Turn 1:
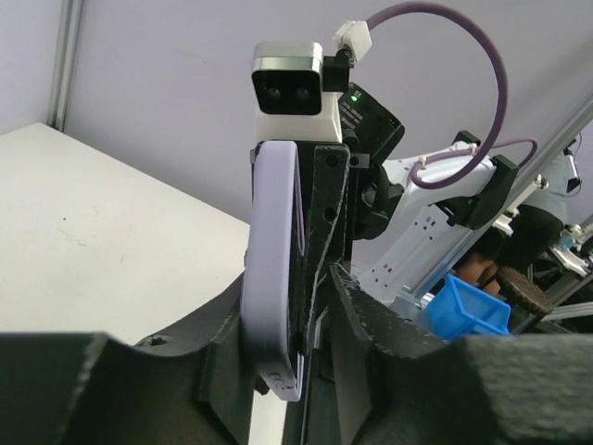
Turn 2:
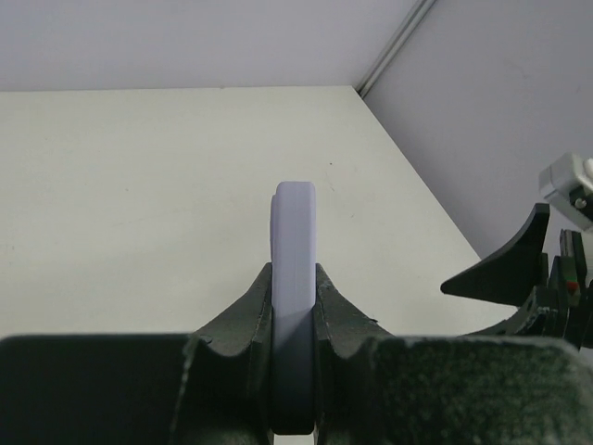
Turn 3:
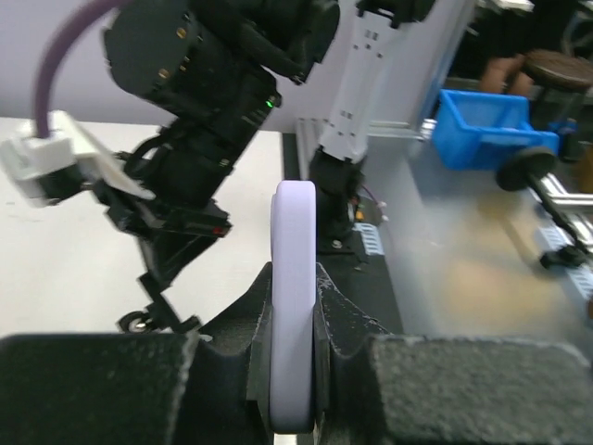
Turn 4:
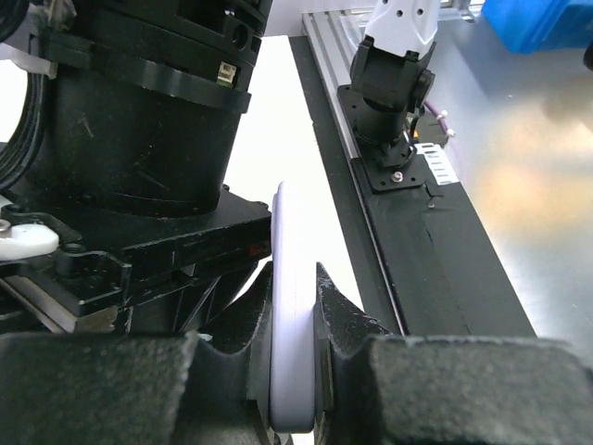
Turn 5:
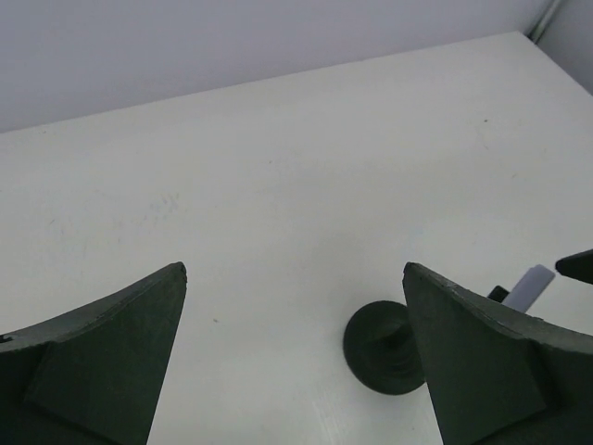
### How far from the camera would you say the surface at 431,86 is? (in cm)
approximately 70.5 cm

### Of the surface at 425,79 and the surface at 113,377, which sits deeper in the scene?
the surface at 425,79

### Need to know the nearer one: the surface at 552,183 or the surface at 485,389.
the surface at 485,389

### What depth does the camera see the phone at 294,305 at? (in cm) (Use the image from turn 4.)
approximately 9.9 cm

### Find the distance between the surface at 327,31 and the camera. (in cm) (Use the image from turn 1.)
approximately 72.9 cm

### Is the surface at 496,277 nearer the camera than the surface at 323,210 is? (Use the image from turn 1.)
no

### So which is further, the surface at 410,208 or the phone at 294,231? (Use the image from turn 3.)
the surface at 410,208

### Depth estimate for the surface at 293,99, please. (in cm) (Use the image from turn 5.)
approximately 67.1 cm

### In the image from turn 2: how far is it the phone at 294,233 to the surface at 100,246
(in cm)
approximately 44.4 cm

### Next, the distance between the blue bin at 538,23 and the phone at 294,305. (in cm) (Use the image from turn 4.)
approximately 69.9 cm

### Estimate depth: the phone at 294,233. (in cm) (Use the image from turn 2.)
approximately 10.6 cm

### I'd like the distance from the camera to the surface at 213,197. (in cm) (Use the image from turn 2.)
approximately 58.9 cm

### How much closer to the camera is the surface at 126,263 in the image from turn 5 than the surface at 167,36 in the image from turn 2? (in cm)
8.3 cm

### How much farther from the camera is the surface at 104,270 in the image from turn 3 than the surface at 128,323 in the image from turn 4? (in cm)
43.4 cm

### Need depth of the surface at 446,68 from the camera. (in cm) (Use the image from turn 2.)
approximately 83.8 cm

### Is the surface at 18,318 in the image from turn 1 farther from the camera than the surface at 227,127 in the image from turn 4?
yes

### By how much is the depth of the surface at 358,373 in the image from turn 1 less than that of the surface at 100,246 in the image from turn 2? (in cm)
39.9 cm

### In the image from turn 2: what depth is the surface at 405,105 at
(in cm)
approximately 93.7 cm

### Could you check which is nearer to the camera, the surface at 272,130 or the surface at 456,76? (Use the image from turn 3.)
the surface at 272,130

